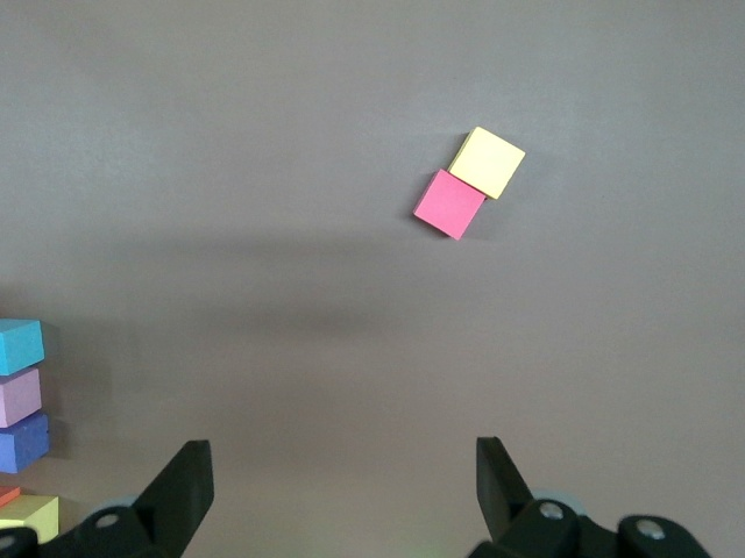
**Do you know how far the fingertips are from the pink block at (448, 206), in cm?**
38.7 cm.

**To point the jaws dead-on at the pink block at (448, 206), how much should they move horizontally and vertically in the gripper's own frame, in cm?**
9.7 cm to the right, then 10.3 cm up.

